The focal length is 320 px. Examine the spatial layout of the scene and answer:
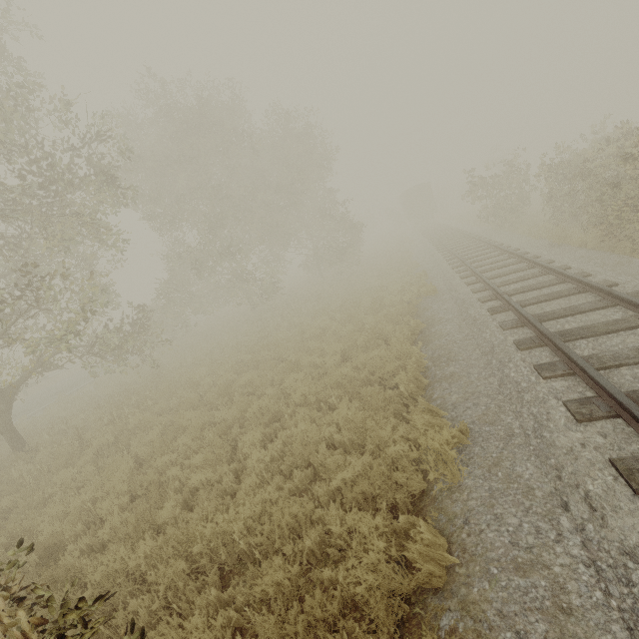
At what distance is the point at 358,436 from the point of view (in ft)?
18.6

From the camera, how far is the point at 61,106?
8.79m

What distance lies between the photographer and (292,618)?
2.95m

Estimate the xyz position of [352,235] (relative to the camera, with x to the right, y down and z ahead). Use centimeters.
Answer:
(266, -670, 2539)

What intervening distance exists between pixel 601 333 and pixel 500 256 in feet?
27.2

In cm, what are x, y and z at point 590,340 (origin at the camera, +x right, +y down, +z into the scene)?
(449, 36, 529)

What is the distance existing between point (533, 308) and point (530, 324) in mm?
1152

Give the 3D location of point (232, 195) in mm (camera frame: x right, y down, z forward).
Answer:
(-5229, -7441, 19125)

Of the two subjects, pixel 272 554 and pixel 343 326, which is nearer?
pixel 272 554

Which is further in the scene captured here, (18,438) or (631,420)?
(18,438)

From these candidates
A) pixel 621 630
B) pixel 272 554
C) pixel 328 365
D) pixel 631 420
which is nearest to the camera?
pixel 621 630

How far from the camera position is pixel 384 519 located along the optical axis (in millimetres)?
4035

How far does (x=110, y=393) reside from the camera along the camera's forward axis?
14.9 metres

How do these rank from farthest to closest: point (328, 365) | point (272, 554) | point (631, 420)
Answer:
1. point (328, 365)
2. point (272, 554)
3. point (631, 420)

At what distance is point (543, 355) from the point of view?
5340mm

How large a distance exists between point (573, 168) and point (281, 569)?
1773cm

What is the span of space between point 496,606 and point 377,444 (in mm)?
2840

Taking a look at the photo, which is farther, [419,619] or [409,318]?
[409,318]

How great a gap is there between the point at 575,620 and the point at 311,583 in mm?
2661

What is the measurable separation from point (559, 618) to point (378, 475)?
2.17m

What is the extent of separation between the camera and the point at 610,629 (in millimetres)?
2252

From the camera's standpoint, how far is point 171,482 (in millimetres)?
6422

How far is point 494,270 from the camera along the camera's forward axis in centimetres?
1108
